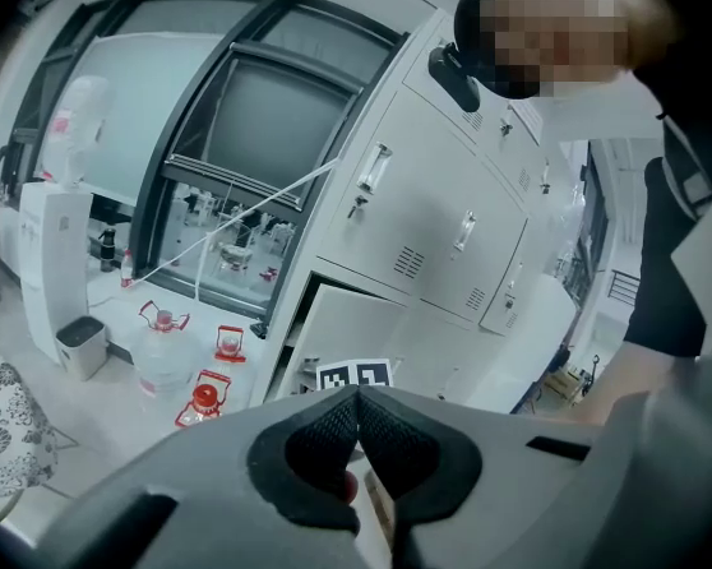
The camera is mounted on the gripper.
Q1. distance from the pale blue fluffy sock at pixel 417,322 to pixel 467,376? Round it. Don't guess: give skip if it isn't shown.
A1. skip

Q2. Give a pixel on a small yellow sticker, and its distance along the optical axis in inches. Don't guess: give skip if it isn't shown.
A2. skip

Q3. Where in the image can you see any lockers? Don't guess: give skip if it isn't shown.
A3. 444,223

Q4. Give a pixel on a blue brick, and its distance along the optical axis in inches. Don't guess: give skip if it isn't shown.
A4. skip

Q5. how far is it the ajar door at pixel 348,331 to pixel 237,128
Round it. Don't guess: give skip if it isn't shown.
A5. 52 inches

